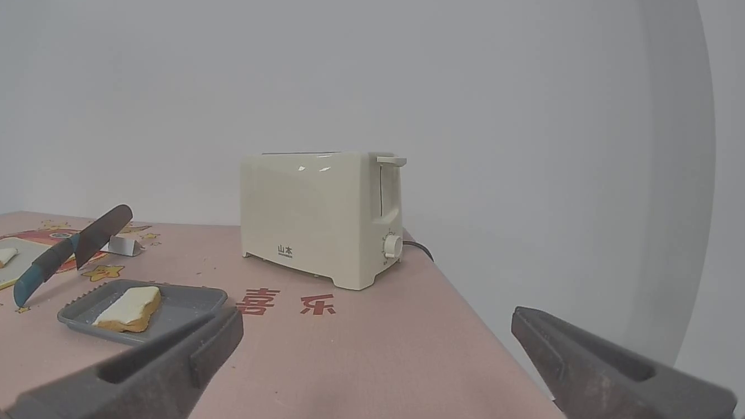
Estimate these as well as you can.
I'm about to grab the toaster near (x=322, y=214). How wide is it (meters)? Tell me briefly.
About 0.148 meters.
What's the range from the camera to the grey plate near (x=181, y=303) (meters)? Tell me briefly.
Depth: 0.255 meters.
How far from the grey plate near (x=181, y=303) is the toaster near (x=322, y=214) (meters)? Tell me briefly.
Estimated: 0.187 meters.
